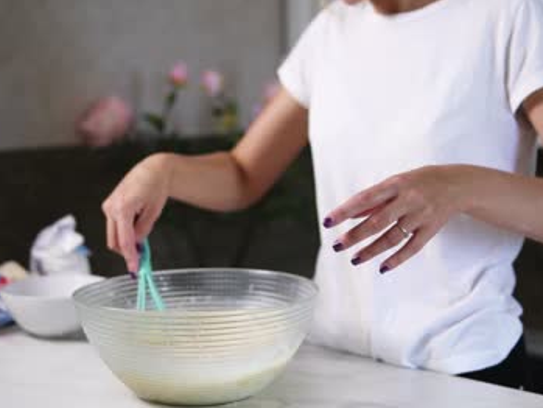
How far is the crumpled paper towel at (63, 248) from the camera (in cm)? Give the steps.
Opposite edges: (29, 252), (90, 252)
Actual size: about 9.4 cm
Apparent size = 90 - 29 = 61 px
Focal length: about 960 px
Depth = focal length * actual size / apparent size = 960 * 9.4 / 61 = 147.9 cm
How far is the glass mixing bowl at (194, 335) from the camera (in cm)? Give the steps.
Opposite edges: (74, 304), (315, 304)
Actual size: about 24.8 cm
Apparent size = 315 - 74 = 241 px
Depth = focal length * actual size / apparent size = 960 * 24.8 / 241 = 98.8 cm
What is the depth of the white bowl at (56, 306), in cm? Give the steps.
Opposite edges: (4, 285), (103, 279)
Actual size: about 13.4 cm
Apparent size = sqrt((103 - 4)^2 + (285 - 279)^2) = 99 px
Depth = focal length * actual size / apparent size = 960 * 13.4 / 99 = 129.9 cm
